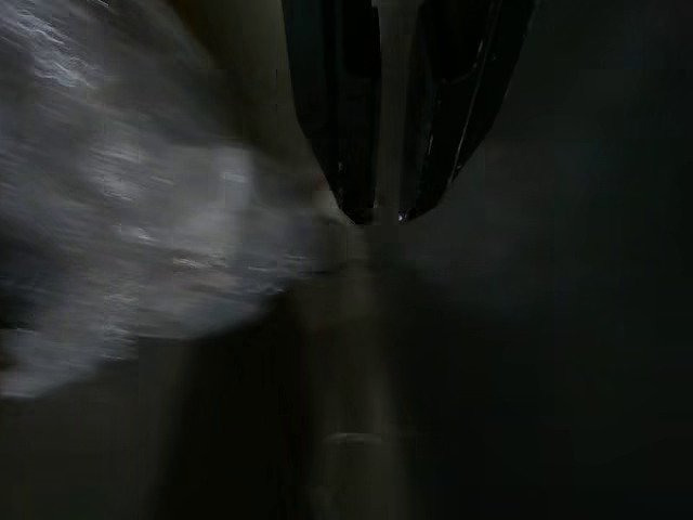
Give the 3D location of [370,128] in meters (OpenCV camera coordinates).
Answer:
(0.005, -0.026, 0.080)

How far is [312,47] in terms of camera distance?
7.0cm

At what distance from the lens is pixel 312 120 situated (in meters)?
0.078

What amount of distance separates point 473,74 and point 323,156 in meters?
0.031

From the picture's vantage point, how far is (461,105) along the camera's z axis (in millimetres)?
76

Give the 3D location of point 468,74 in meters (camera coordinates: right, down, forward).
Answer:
(0.021, -0.032, 0.071)

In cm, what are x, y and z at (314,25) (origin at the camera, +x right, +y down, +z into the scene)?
(-0.5, -3.9, 6.8)

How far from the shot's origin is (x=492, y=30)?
7.0 centimetres

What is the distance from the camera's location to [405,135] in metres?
0.091

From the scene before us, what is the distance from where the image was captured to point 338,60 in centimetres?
6.9

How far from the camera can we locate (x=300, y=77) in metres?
0.073

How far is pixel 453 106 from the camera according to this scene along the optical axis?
76 mm

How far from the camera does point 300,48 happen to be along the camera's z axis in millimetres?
71
